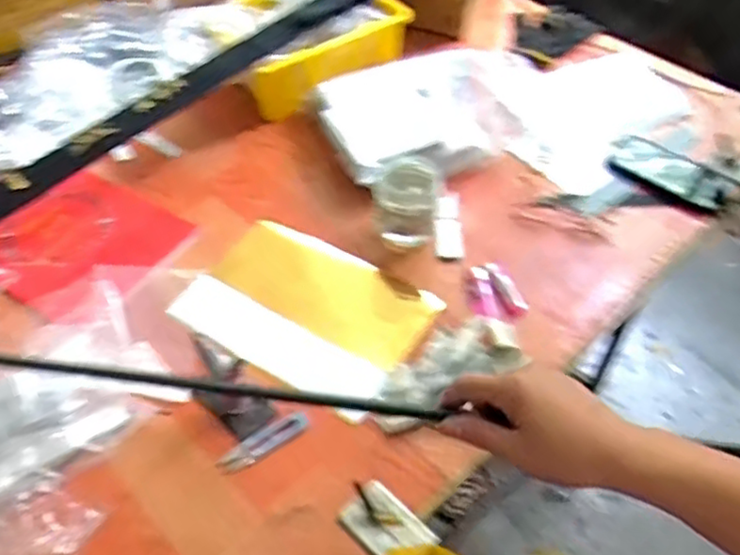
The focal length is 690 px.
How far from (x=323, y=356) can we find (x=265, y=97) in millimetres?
462

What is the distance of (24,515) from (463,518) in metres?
0.861

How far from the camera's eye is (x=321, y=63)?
3.474 feet

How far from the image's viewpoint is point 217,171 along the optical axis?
1018 millimetres

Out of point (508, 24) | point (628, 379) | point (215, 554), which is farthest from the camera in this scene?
point (628, 379)

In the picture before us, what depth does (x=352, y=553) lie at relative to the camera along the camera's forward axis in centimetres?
65.9

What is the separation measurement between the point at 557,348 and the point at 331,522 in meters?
0.331

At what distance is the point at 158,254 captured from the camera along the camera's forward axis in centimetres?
86.4

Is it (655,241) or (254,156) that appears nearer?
(655,241)

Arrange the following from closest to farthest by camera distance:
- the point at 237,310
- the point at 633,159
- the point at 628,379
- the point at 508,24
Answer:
the point at 237,310, the point at 633,159, the point at 508,24, the point at 628,379

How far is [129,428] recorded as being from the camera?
71.7 cm

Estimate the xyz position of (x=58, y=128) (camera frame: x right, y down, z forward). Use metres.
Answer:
(-0.457, -0.219, 1.009)

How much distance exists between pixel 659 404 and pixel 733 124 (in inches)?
25.28

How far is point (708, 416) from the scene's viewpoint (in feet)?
4.610

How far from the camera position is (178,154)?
3.303 ft

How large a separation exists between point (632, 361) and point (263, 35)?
1.008 metres

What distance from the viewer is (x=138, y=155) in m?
1.007

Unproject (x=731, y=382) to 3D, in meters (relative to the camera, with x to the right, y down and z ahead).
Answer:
(0.761, 0.221, 1.446)

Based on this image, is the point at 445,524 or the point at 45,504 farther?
the point at 445,524

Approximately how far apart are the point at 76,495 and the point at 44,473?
0.123ft

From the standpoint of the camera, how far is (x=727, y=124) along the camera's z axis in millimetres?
1048

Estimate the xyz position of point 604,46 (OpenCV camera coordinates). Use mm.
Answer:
(385, -379, 1127)

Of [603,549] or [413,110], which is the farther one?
[603,549]
